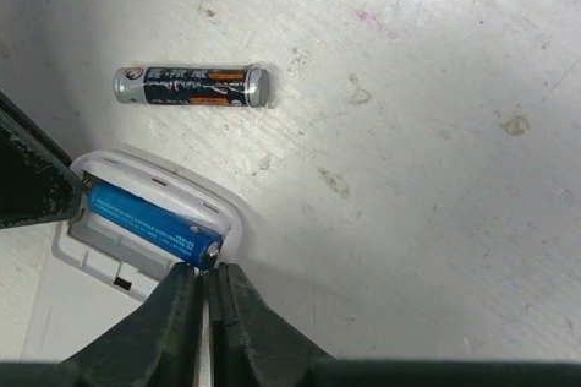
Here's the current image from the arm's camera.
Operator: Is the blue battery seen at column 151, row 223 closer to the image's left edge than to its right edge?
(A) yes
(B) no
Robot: A
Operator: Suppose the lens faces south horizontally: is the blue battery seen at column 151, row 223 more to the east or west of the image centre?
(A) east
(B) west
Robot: A
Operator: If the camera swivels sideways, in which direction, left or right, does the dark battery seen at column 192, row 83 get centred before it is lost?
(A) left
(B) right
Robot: A
